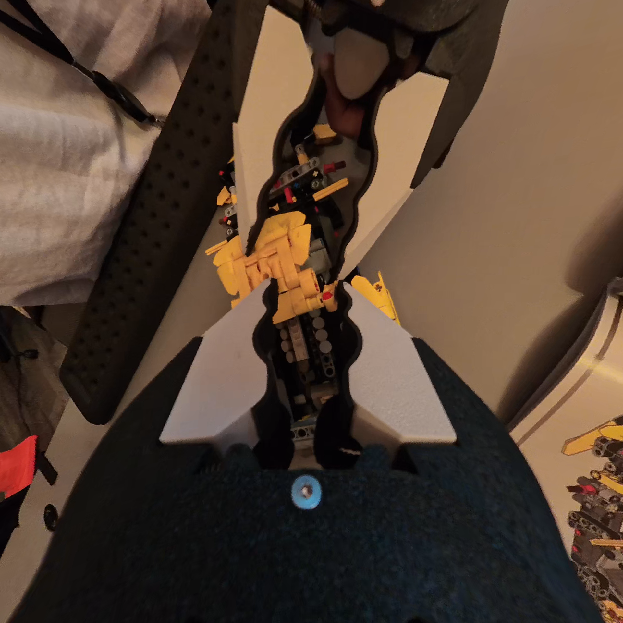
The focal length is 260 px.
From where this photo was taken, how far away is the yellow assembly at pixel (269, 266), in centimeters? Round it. About 15 centimeters from the camera.
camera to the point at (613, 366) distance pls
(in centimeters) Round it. 13 centimeters or so.
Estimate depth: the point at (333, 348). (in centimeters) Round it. Approximately 17 centimeters.
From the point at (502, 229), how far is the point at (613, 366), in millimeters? Best guess: 91 millimeters.
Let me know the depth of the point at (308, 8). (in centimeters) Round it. It's 10 centimeters away.
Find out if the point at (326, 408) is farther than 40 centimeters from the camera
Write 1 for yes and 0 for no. 0
